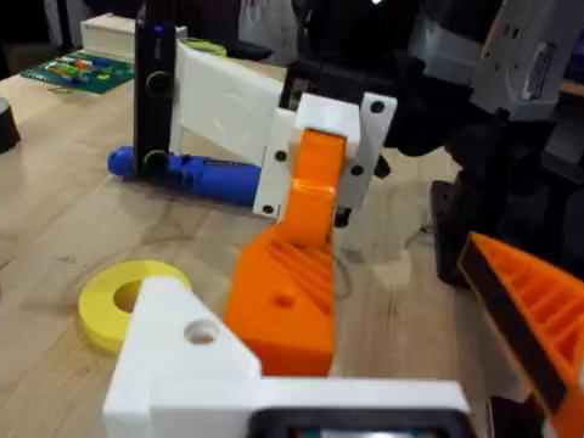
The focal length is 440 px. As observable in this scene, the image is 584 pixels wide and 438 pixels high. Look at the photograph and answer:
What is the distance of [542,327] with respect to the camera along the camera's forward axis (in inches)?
6.20

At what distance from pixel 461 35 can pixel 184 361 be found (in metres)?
0.329

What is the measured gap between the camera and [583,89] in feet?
4.875

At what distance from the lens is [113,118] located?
2.115 ft

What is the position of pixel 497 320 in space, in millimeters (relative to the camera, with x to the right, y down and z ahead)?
(79, 39, 177)

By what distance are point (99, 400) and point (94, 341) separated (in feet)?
0.155

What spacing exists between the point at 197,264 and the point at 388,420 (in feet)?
1.078

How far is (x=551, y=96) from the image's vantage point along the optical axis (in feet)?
1.224

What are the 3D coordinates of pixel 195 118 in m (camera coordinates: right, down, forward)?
(-0.074, -0.077, 0.335)

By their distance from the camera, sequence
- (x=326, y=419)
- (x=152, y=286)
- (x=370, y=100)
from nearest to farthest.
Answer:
(x=326, y=419) < (x=152, y=286) < (x=370, y=100)

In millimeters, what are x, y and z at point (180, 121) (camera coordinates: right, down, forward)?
(-90, -79, 351)

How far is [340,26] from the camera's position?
327 millimetres

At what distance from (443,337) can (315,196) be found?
24.8cm

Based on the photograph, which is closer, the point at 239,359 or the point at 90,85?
the point at 239,359

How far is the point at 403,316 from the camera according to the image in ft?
1.293

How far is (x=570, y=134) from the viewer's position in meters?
1.816

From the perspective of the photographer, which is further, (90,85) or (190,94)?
(90,85)

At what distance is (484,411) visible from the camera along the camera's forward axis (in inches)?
12.97

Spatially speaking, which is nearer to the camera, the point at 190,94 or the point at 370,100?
the point at 370,100

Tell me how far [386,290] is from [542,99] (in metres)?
0.202

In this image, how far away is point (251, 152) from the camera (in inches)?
12.44

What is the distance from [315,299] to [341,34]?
9.32 inches

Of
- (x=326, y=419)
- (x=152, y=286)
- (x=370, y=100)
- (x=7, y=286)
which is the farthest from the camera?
(x=7, y=286)
